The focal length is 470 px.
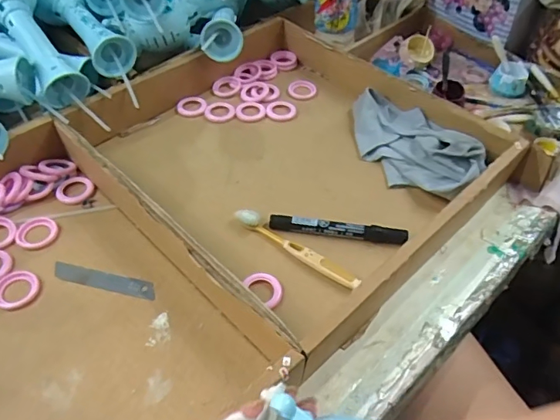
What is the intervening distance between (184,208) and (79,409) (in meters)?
0.210

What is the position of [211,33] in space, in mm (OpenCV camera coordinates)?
(-82, -212, 566)

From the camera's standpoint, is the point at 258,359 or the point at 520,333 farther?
the point at 520,333

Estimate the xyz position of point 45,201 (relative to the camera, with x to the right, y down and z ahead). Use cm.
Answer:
(-24.1, -0.9, 48.3)

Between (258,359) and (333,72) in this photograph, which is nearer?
(258,359)

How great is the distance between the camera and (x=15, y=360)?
0.370 meters

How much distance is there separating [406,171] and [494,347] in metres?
0.623

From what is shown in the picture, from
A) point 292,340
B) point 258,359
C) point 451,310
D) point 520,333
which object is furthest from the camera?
point 520,333

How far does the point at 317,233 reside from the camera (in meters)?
0.458

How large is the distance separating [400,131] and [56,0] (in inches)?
17.54

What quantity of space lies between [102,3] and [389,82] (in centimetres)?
36.8

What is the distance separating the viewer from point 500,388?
44.7 cm

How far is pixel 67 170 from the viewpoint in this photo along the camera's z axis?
507 mm

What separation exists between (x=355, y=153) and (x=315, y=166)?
0.056 m

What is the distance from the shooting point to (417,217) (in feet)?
1.561

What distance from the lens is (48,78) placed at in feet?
1.604

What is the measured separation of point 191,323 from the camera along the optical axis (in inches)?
15.66

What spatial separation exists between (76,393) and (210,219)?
197mm

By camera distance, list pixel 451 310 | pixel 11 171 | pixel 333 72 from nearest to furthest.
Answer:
pixel 451 310, pixel 11 171, pixel 333 72

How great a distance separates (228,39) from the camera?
0.589 m

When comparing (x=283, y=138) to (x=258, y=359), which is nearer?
(x=258, y=359)

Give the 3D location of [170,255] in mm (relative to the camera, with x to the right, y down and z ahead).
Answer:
(-102, 42, 439)

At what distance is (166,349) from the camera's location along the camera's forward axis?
0.381 meters
